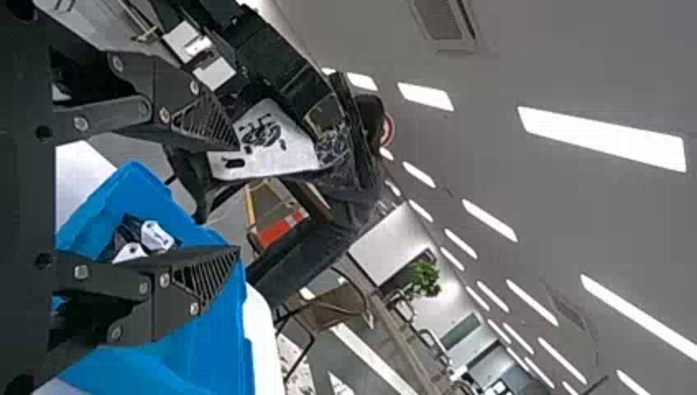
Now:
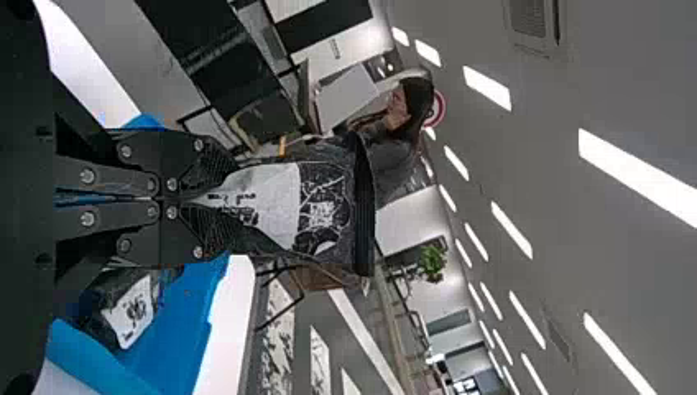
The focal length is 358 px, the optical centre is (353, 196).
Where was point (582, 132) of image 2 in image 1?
[522, 109]
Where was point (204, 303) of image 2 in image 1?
[236, 316]
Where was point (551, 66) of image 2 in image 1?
[476, 61]
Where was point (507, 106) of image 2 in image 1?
[448, 107]
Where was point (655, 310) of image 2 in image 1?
[640, 250]
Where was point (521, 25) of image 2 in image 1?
[439, 31]
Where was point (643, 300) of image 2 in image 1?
[627, 245]
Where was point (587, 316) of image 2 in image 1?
[584, 277]
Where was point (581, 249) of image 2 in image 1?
[557, 217]
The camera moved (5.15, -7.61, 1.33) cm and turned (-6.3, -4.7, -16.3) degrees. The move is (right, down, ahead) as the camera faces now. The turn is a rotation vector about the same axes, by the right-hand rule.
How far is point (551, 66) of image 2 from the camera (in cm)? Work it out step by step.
Match in image 1: (476, 61)
Lens distortion: small
Without the rotation = (476, 61) rotated by (6.3, 4.7, 16.3) degrees = (558, 57)
Parallax in y = 57 − 66 = -9 px, too small to triangulate
Depth by eye ≈ 291.8 cm
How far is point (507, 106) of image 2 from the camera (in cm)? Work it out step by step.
Match in image 1: (448, 107)
Lens distortion: small
Without the rotation = (448, 107) rotated by (6.3, 4.7, 16.3) degrees = (512, 98)
Parallax in y = 98 − 106 = -8 px, too small to triangulate
Depth by eye ≈ 388.3 cm
